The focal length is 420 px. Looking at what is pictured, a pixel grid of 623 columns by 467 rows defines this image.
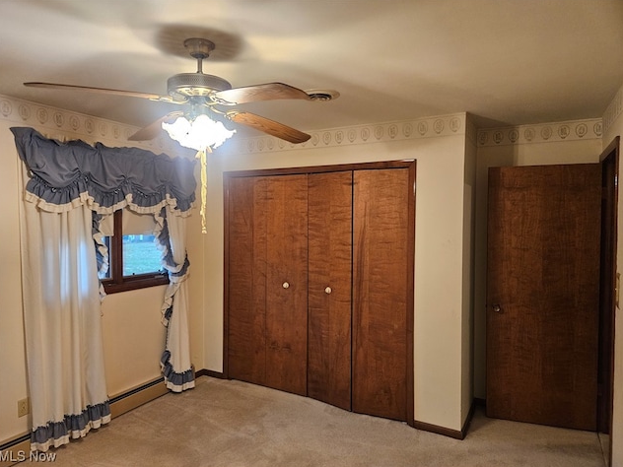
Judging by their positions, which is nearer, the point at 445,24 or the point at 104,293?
the point at 445,24

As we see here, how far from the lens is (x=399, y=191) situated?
10.8 feet

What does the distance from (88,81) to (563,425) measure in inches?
159

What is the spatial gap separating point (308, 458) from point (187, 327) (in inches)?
66.2

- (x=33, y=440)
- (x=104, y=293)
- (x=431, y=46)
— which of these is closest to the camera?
(x=431, y=46)

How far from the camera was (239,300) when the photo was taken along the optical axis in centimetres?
408

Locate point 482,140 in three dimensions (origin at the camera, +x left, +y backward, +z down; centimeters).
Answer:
(-144, -357, -78)

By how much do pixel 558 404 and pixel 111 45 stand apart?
12.4 feet

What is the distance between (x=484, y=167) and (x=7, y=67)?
3358 mm

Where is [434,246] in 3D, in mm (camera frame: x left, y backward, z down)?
(-920, -3176, 100)

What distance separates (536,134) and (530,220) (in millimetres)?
703

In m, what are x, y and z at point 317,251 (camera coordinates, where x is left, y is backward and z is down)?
(-0.05, -3.66, 0.16)

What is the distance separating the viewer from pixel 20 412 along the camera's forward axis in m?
2.77

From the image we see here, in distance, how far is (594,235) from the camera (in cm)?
316

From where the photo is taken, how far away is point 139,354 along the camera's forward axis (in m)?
3.63

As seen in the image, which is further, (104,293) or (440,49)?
(104,293)

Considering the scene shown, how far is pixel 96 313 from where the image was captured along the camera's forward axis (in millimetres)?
3129

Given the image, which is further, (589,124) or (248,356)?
(248,356)

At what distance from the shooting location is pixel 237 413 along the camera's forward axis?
3.45 metres

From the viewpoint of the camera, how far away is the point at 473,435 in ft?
10.2

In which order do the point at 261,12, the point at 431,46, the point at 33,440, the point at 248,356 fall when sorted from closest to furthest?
the point at 261,12 → the point at 431,46 → the point at 33,440 → the point at 248,356

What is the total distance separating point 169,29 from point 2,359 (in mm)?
2352

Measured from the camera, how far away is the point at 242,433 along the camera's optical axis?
123 inches
